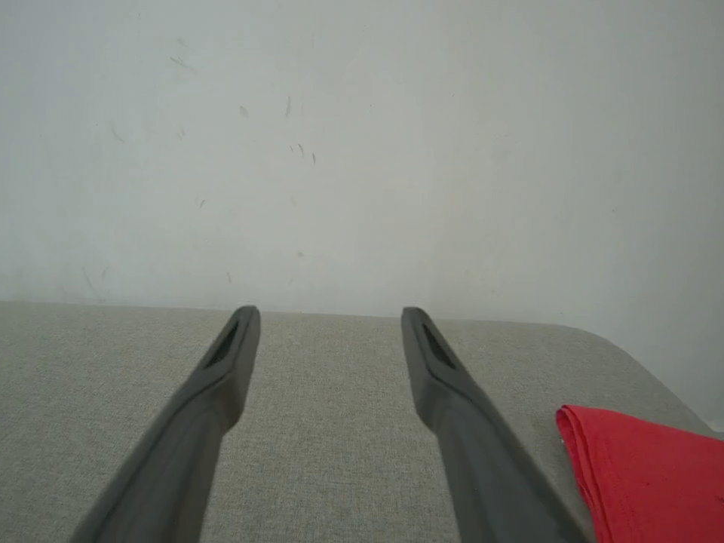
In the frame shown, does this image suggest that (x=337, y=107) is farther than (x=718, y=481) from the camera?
Yes

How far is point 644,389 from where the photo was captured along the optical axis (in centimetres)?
40.6

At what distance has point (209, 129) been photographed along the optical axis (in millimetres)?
524

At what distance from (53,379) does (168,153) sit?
0.350 metres

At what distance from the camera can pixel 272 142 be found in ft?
1.742

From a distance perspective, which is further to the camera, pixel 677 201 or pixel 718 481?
pixel 677 201

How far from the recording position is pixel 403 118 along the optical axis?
1.691 ft

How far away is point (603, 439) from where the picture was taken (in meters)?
0.286

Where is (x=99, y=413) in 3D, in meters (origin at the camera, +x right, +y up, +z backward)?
(-0.225, -0.123, -0.300)

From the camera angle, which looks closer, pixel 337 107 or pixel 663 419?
pixel 663 419

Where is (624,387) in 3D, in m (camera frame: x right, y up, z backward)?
(0.271, -0.120, -0.402)

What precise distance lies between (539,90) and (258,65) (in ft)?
1.227

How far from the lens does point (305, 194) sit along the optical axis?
1.846 feet

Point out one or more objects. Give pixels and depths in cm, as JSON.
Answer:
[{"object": "garment", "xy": [667, 483], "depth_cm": 26.0}]

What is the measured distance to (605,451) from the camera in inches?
10.98

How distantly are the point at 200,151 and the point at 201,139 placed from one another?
17mm

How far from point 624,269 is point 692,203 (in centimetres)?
12.6

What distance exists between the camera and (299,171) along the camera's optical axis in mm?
548
